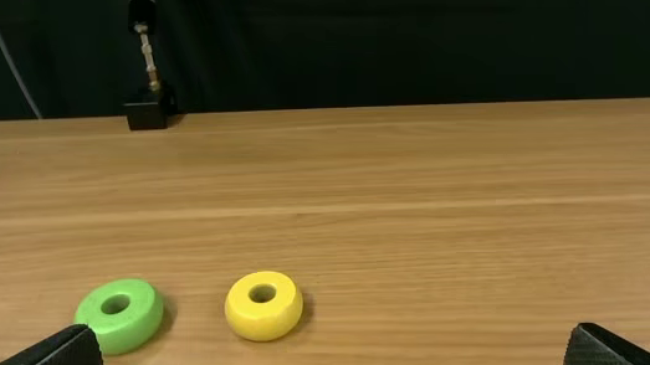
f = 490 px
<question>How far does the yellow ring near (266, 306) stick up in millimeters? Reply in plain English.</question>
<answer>As it sits, the yellow ring near (266, 306) is 21 mm tall.</answer>
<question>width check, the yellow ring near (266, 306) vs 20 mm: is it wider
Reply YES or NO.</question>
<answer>YES.</answer>
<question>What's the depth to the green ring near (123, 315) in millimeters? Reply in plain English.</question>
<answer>The z-distance from the camera to the green ring near (123, 315) is 294 mm.</answer>
